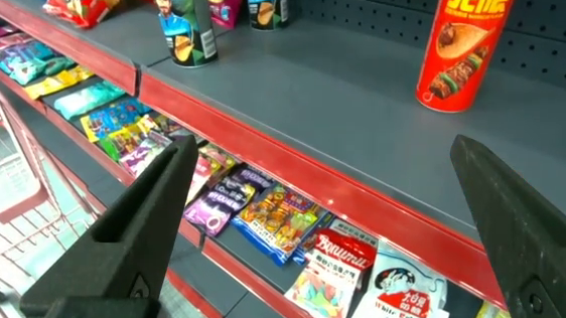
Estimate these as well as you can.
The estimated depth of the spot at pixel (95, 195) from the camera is 1.356 meters.
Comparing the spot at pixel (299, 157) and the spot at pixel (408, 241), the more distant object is the spot at pixel (299, 157).
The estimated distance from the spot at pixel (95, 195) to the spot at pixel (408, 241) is 1.369 meters.
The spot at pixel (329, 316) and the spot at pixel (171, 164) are 0.594 meters apart.
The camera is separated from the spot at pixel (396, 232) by 0.288 meters.
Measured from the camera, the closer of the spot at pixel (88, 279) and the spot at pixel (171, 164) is the spot at pixel (88, 279).
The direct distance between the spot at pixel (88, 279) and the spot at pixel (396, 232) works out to 0.261 meters.
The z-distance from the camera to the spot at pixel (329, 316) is 0.613 meters.
